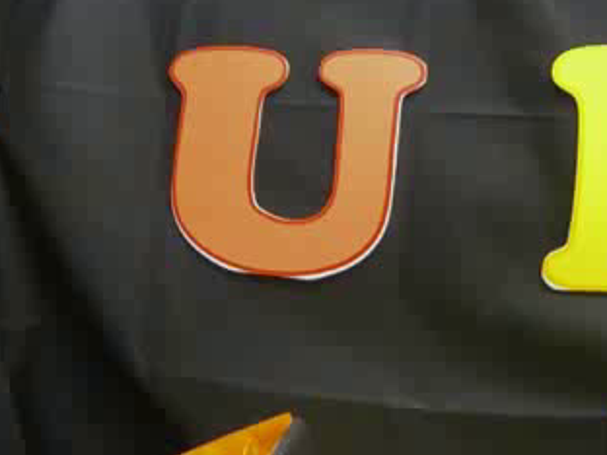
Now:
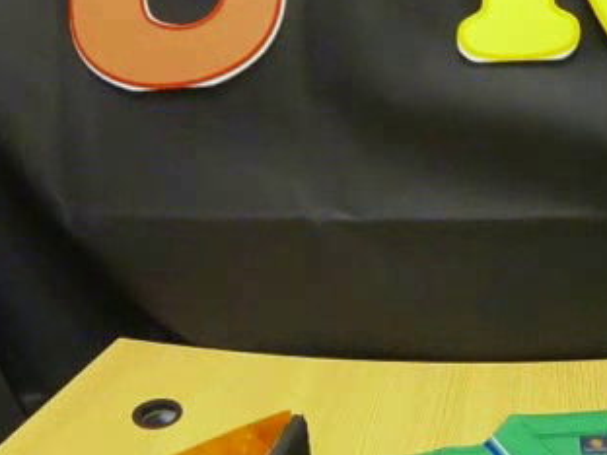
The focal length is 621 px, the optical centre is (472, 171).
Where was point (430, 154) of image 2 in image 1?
[504, 360]
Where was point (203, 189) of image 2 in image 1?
[285, 367]
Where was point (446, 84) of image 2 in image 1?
[526, 304]
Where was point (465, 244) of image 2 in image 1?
[523, 437]
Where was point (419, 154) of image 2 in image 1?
[494, 359]
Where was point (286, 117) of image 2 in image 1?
[377, 317]
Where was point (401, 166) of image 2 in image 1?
[476, 368]
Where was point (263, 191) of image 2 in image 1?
[344, 376]
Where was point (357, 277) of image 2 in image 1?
out of view
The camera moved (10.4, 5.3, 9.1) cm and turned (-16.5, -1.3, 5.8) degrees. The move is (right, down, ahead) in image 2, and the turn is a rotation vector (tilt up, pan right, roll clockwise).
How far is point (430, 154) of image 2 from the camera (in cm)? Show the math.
Same point in image 1: (504, 360)
Lens distortion: too large to triangulate
Estimated depth ≈ 59.4 cm
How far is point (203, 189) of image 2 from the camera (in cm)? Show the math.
Same point in image 1: (285, 367)
Lens distortion: too large to triangulate
Estimated depth ≈ 61.0 cm
